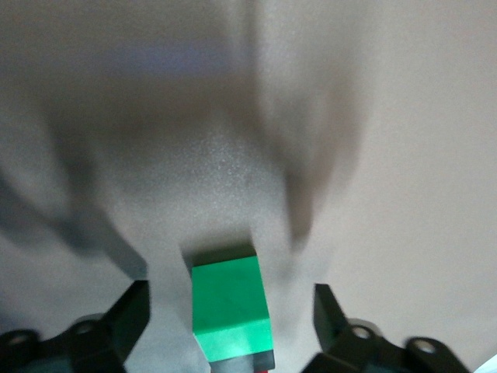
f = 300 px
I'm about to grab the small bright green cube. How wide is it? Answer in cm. 3.3
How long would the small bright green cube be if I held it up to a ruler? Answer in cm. 4.6
